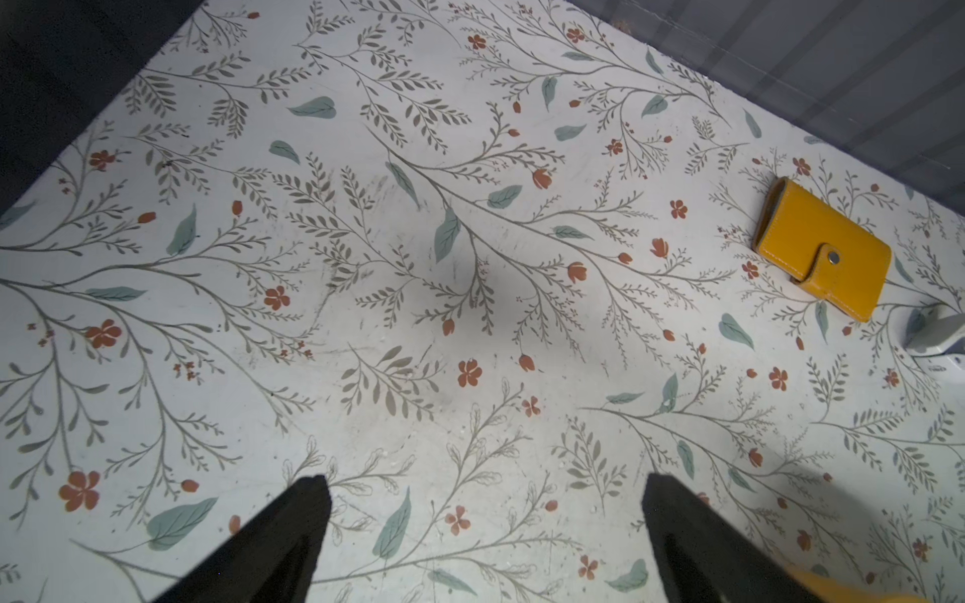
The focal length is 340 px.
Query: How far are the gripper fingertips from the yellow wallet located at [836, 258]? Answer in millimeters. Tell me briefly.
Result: roughly 338 mm
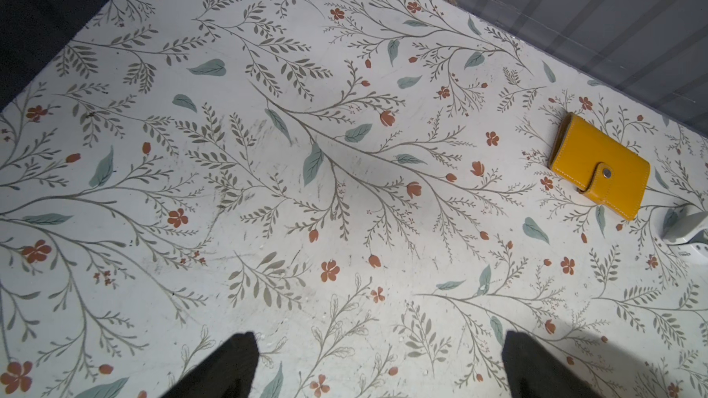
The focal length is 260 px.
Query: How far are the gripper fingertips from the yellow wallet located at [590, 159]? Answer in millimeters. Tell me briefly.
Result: roughly 310 mm
